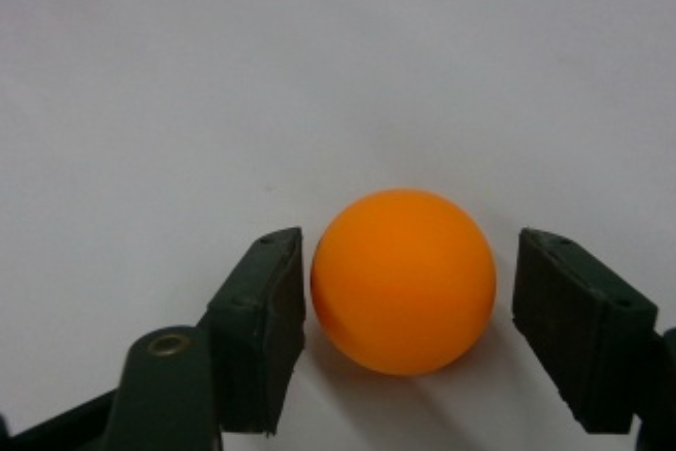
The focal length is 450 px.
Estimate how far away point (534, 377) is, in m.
0.110
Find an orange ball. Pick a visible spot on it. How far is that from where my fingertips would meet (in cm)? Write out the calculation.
Where the fingertips would meet: at (409, 261), depth ~ 11.2 cm
Orange ball: at (404, 280), depth ~ 7.8 cm
Ahead = object depth - fingertip depth = 7.8 - 11.2 = -3.4 cm
Right of the fingertips ~ -0.4 cm
Down from the fingertips ~ 0.1 cm
Straight-line distance = sqrt(ahead**2 + right**2 + down**2) = sqrt((-3.4)**2 + (-0.4)**2 + 0.1**2) = 3.4 cm
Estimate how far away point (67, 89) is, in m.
0.140
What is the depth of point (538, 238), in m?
0.089
